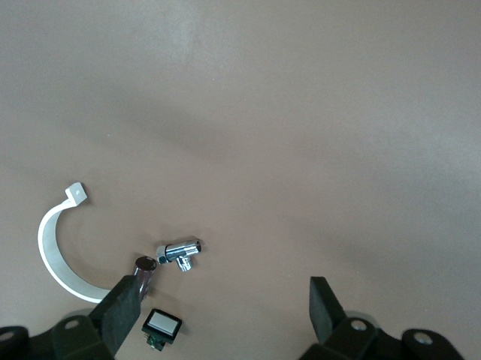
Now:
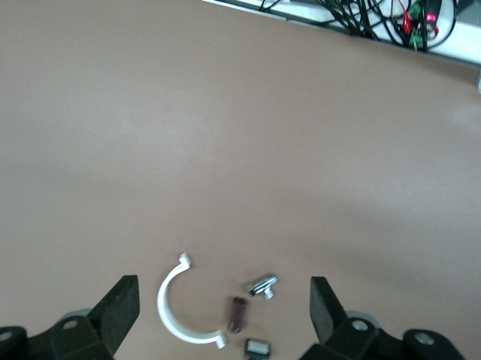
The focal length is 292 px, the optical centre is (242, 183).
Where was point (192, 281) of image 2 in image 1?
[88, 222]
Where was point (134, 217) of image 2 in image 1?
[10, 115]
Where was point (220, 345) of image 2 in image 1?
hidden
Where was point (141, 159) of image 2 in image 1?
[16, 21]
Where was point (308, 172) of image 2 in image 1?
[280, 97]
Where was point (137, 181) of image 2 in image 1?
[12, 60]
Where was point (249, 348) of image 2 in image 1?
[151, 322]
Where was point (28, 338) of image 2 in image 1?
on the gripper
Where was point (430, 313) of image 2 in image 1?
hidden
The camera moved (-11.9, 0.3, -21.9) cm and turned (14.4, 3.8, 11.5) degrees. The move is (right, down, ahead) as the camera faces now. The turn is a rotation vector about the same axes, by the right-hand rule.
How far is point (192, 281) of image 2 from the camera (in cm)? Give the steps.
Match in image 1: (88, 222)
Lens distortion: small
Corrected for the turn = (88, 222) rotated by (-14.4, -3.8, -11.5) degrees = (68, 341)
Parallax in x = 68 - 192 = -124 px
Pixels from centre = 68 - 242 = -174 px
Depth = (focal length * move right - pixels from centre * move ahead) / parallax = (292 * (-11.9) - (-174) * (-21.9)) / (-124) = (-3474.8 - 3810.6) / (-124) = -7285.4 / (-124) = 58.8 cm
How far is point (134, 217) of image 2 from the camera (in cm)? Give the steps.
Match in image 1: (10, 115)
Lens distortion: small
Corrected for the turn = (10, 115) rotated by (-14.4, -3.8, -11.5) degrees = (-24, 239)
Parallax in x = -24 - 134 = -158 px
Pixels from centre = -24 - 242 = -266 px
Depth = (focal length * move right - pixels from centre * move ahead) / parallax = (292 * (-11.9) - (-266) * (-21.9)) / (-158) = (-3474.8 - 5825.4) / (-158) = -9300.2 / (-158) = 58.9 cm
